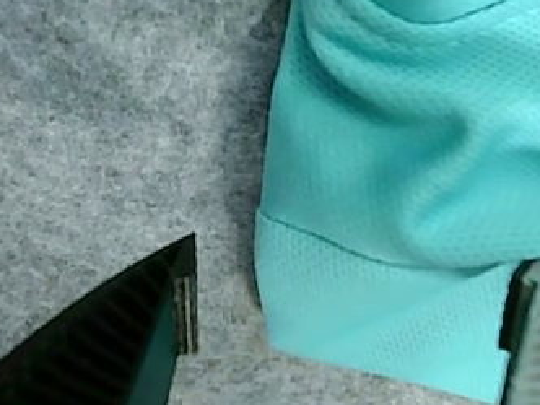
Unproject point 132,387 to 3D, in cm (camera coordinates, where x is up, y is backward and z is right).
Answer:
(-2.4, -9.6, -1.8)

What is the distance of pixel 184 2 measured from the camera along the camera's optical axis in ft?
0.40

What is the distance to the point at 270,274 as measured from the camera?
0.14 m

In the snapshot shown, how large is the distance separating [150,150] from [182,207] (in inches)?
0.54

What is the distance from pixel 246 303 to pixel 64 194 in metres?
0.04

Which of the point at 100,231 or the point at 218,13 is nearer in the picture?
the point at 218,13

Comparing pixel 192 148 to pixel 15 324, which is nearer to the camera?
pixel 192 148

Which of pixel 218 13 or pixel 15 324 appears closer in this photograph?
pixel 218 13

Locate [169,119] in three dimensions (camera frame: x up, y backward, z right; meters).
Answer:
(0.015, -0.134, -0.018)

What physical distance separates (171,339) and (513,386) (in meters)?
0.05

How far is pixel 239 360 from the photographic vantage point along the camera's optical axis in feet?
0.54

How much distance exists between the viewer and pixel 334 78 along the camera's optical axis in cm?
12.2

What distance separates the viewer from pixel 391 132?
0.12 metres

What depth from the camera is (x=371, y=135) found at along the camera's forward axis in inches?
4.87

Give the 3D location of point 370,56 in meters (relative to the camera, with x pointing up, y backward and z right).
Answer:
(0.024, -0.118, 0.016)

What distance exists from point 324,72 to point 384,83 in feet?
0.04

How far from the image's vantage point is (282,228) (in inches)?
5.36

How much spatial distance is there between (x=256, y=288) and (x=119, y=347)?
2.13 inches

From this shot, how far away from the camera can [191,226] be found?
0.15 meters

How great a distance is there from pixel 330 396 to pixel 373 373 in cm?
2.1

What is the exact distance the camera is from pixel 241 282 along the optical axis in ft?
0.50
